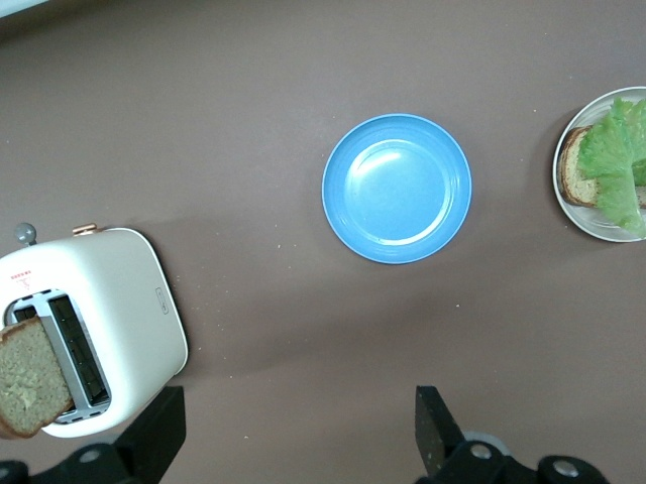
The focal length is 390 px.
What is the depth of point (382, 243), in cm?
54.7
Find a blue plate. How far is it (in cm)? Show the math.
Pixel: (398, 175)
Opposite edges: (396, 114), (396, 263)
Span in pixels = 263 - 114 = 149 px
True span ≈ 20.1 cm
Depth = focal length * true span / span in pixels = 390 * 20.1 / 149 = 52.6 cm
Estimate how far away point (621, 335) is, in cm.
55.5
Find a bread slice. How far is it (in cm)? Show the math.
Pixel: (34, 392)
Opposite edges: (36, 317), (36, 432)
Span in pixels = 432 - 317 = 115 px
True span ≈ 11.7 cm
Depth = focal length * true span / span in pixels = 390 * 11.7 / 115 = 39.7 cm
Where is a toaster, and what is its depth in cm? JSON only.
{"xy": [95, 286], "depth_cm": 42.4}
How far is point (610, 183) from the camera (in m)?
0.491
